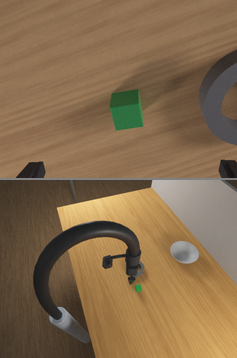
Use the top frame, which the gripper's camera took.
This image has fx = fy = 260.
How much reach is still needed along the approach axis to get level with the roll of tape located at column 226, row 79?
about 5.1 in

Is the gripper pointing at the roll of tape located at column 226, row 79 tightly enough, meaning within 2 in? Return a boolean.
false

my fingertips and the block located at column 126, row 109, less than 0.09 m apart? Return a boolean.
false

